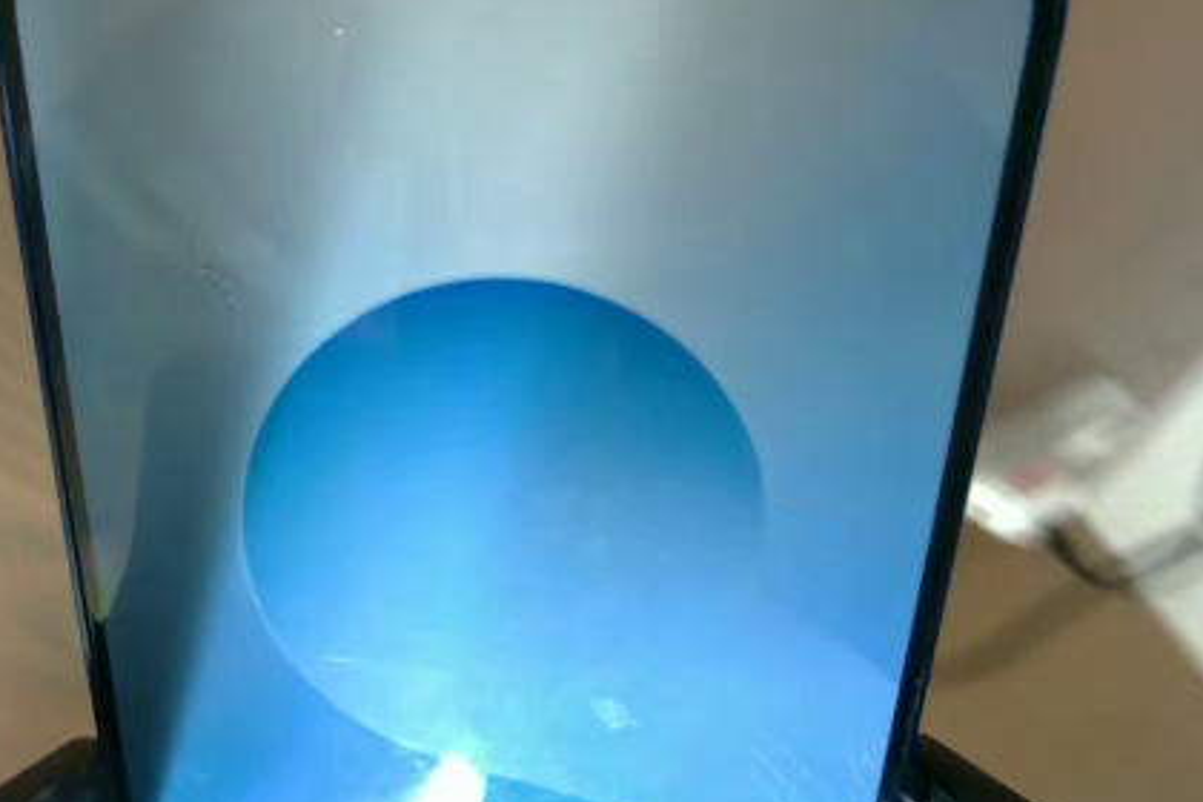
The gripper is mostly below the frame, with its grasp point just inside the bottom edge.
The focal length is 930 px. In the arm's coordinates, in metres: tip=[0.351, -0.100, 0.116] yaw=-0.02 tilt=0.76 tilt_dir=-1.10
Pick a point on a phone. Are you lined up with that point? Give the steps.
Phone: pixel (522, 230)
Spot straight below the gripper: (473, 794)
Gap right in the image ≈ 0.017 m
Gap up in the image ≈ 0.045 m
Image right, in the arm's axes = (cos(yaw), sin(yaw)) = (cos(-0.02), sin(-0.02)) = (1.000, -0.020)
Image up, in the arm's axes = (-sin(yaw), cos(yaw)) = (0.020, 1.000)
Move = gap right · image right + gap up · image up = 0.017 · (1.000, -0.020) + 0.045 · (0.020, 1.000) = (0.018, 0.045) m
Goal = tip + move = (0.351, -0.100) + (0.018, 0.045) = (0.369, -0.055) m
Length of the move = √(0.018² + 0.045²) = 0.048 m
Lined up (within 0.02 m)? 0.048 ≥ 0.02, so no
